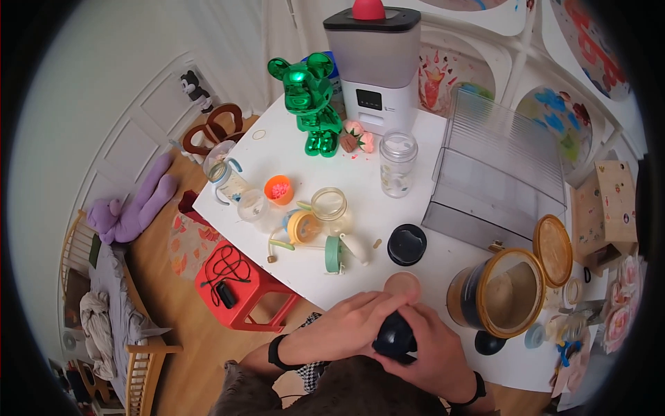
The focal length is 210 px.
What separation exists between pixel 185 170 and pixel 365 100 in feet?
6.793

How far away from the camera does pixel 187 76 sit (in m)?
1.656

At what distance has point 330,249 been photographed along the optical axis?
0.369 metres

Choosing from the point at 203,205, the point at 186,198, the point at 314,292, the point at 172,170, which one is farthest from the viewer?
the point at 172,170

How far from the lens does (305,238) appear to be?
0.424 meters

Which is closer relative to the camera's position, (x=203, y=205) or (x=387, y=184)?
(x=387, y=184)

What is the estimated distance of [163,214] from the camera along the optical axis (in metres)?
1.677

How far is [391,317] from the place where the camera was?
0.235 m

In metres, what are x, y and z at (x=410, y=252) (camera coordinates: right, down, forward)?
(0.155, 0.086, 0.381)

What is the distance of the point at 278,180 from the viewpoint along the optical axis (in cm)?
50.3

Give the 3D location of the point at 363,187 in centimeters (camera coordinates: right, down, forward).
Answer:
(7.6, -4.7, 47.8)

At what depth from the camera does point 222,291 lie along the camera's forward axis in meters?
0.702

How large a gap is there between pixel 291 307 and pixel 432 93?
1108 millimetres

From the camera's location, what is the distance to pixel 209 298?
0.711 meters

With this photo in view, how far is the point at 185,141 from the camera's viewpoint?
100.1 cm

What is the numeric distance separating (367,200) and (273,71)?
0.348 metres

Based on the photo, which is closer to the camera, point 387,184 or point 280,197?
point 387,184

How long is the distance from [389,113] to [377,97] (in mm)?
50

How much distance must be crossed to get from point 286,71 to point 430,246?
46.3 centimetres

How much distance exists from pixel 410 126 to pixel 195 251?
1.621 meters

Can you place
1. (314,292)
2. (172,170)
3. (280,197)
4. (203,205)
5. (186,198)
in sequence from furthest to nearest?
1. (172,170)
2. (186,198)
3. (203,205)
4. (280,197)
5. (314,292)

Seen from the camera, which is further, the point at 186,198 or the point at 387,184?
the point at 186,198

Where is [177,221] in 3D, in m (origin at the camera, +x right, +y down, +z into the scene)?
(-1.368, 0.127, 1.540)
